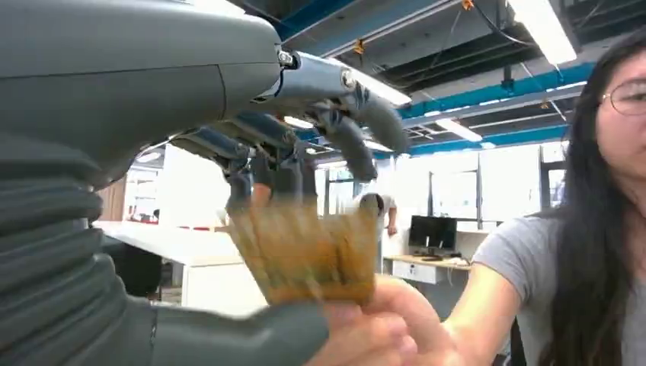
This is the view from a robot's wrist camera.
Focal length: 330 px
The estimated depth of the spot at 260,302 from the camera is 45.8 cm.
